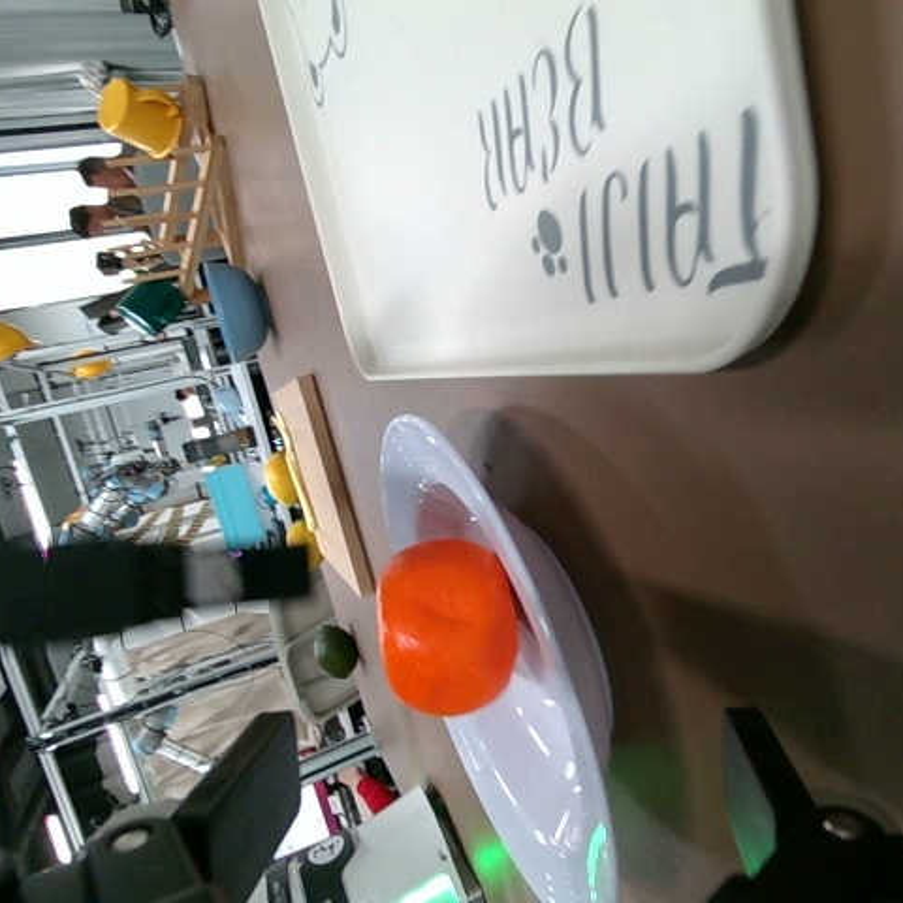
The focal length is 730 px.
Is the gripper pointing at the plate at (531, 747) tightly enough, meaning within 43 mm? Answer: No
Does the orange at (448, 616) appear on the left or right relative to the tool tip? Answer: Left
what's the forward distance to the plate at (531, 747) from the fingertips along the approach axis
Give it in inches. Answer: 6.6 in
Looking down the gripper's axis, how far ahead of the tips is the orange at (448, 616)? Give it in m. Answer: 0.108 m
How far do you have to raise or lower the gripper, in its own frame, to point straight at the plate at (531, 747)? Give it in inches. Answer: Down by 3.8 in
